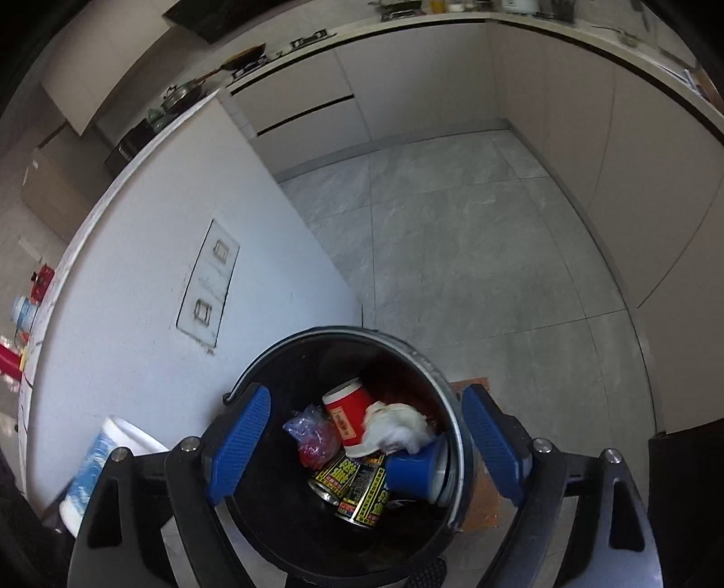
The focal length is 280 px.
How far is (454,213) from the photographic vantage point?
1.130 m

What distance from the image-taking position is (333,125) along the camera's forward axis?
1.380m

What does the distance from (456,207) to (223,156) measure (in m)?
1.019

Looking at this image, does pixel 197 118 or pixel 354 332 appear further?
pixel 197 118

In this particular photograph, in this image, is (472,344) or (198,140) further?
(472,344)

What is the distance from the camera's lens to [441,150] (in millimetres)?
1373

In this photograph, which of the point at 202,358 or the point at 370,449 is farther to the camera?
the point at 202,358

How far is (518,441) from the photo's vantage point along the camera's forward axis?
2.80 inches

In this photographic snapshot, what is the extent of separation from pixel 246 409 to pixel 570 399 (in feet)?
3.057

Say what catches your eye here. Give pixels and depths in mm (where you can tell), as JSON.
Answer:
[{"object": "blue cup", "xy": [414, 471], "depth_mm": 241}, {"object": "clear wrapper", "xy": [310, 434]}, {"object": "red cup", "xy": [351, 414], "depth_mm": 300}, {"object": "crumpled white tissue", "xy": [394, 428], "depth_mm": 272}]

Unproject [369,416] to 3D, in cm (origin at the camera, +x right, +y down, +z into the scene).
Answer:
(0.5, 11.6, 29.5)

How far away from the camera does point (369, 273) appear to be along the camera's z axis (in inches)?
44.46

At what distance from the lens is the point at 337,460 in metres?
0.304

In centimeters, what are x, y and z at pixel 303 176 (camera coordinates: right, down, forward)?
(-41.2, -91.6, 168.8)

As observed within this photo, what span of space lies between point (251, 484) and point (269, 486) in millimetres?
26

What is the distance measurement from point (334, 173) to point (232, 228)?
1.356m

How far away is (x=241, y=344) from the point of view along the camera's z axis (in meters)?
0.404

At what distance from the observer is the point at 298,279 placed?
62.2 cm
